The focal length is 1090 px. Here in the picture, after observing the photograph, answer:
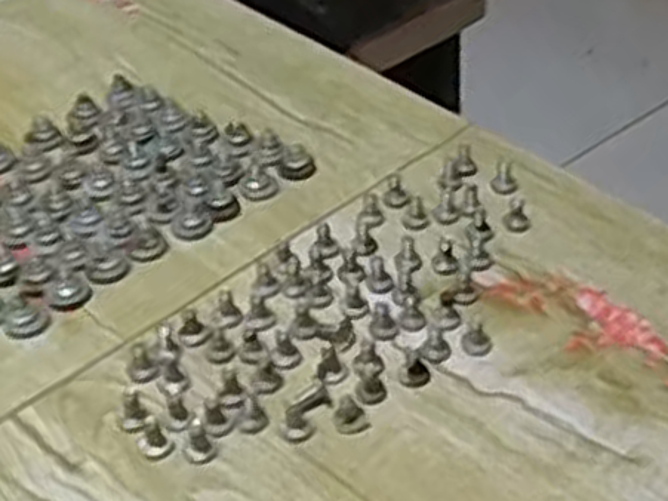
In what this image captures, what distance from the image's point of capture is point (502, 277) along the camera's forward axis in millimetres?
455

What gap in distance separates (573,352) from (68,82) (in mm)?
310

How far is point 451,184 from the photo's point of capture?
503 millimetres

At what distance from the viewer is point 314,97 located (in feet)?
1.843

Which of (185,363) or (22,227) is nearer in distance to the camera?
(185,363)

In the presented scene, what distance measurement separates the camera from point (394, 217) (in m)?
0.486

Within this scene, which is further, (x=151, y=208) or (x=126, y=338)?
(x=151, y=208)

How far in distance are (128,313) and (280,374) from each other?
0.075 metres

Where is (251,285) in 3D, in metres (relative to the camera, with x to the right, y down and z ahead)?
(-0.033, 0.014, 0.457)

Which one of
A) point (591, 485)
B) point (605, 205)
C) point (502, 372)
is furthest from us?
point (605, 205)

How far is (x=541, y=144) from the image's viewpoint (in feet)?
5.297

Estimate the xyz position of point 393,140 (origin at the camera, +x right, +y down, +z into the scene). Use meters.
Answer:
(0.029, -0.054, 0.531)

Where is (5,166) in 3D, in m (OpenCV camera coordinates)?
(-0.152, -0.040, 0.531)

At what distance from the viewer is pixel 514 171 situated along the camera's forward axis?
1.652 feet

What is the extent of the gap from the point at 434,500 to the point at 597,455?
61 mm

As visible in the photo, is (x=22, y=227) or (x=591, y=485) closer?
(x=591, y=485)

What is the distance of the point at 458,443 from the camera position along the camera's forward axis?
395mm

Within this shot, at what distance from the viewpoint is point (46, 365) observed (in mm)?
440

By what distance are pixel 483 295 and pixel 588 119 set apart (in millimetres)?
1183

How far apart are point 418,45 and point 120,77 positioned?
1.012ft

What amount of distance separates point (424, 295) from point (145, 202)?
13.7 cm

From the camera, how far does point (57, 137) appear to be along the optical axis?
1.787 feet

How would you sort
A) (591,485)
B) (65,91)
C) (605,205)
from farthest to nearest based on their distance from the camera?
(65,91) > (605,205) > (591,485)
